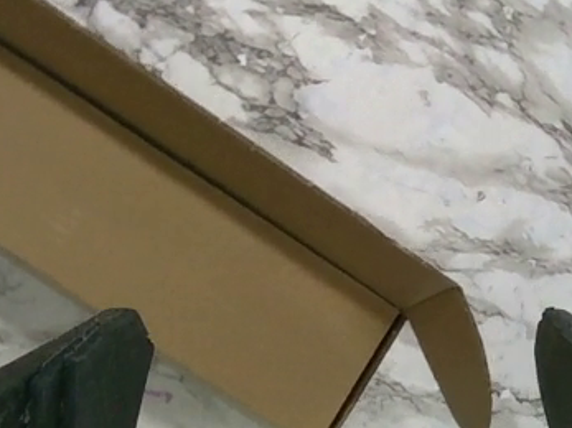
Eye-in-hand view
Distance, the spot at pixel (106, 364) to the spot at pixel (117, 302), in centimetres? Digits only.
12.6
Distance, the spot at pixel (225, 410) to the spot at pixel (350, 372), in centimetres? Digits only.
18.5
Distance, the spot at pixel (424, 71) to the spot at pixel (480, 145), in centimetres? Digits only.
6.6
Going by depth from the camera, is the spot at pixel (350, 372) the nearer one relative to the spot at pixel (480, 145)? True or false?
True.
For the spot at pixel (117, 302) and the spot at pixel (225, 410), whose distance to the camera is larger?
spot at pixel (225, 410)
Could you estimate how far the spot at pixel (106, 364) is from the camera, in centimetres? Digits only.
12.9
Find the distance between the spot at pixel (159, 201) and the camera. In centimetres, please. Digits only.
26.4
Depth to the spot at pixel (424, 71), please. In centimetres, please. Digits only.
50.3
